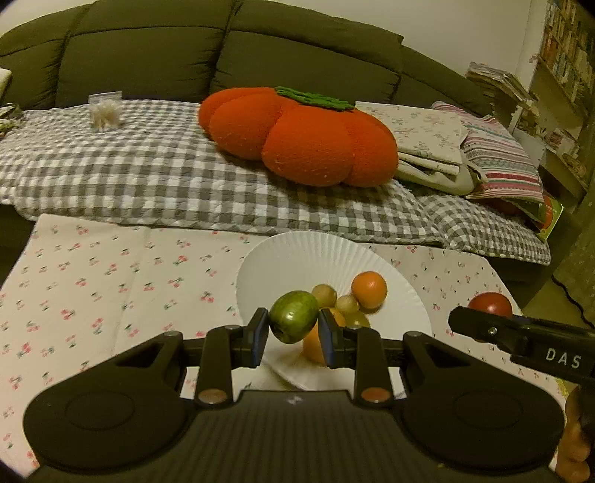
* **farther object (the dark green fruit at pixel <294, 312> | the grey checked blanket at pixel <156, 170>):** The grey checked blanket
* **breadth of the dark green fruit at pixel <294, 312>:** 1.2 inches
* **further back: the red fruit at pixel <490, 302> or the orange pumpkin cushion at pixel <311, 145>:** The orange pumpkin cushion
